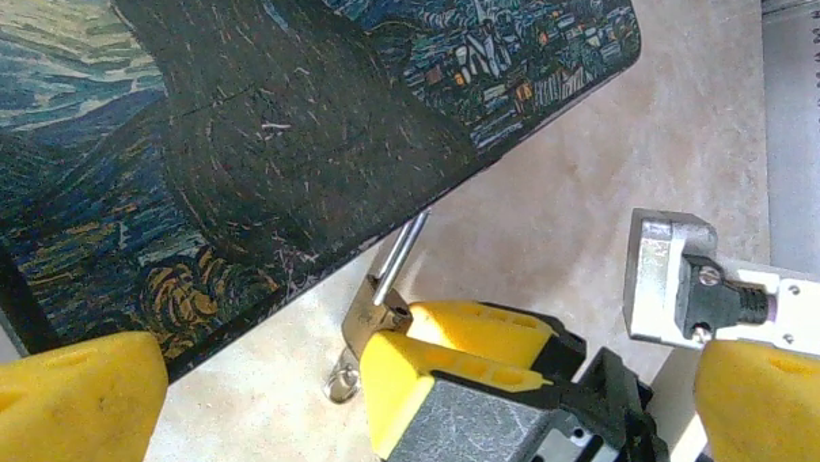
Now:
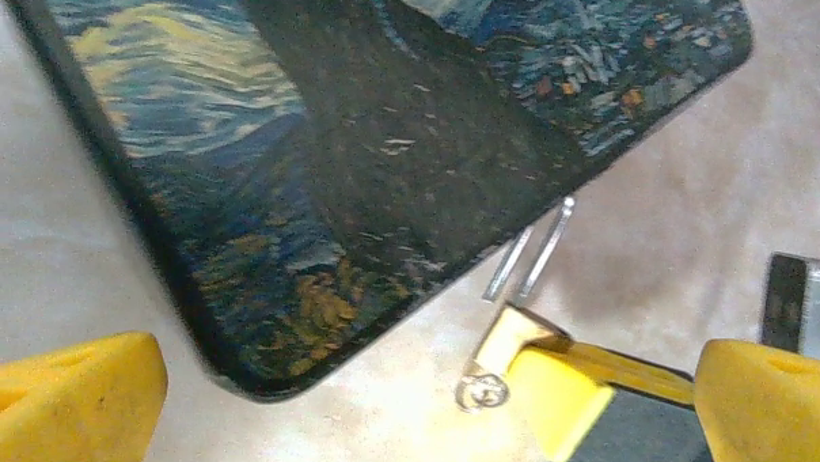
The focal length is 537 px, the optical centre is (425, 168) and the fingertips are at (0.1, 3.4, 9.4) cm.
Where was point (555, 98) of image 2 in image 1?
[446, 88]
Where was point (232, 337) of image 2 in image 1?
[66, 337]
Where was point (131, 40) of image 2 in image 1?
out of view
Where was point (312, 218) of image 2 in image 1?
[169, 205]
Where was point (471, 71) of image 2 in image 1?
[358, 55]
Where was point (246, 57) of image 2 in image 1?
[94, 24]
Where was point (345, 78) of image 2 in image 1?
[214, 54]
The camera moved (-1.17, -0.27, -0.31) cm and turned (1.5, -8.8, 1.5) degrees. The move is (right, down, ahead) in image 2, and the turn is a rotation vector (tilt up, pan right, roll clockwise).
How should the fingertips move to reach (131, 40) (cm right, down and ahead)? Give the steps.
Match in image 1: out of view, so can't triangulate
Estimated depth ≈ 10.4 cm
Right of the camera = (x − centre x) × depth / focal length = (131 − 425) × 10.4 / 537 = -5.7 cm
Down from the camera = (y − centre y) × depth / focal length = (40 − 168) × 10.4 / 537 = -2.5 cm
Offset = (right, down, depth) − fingertips = (-5.7, -2.5, 10.4) − (0.1, 3.4, 9.4) = (-5.8, -5.9, 1.0) cm
Would the fingertips close on that exact spot? no
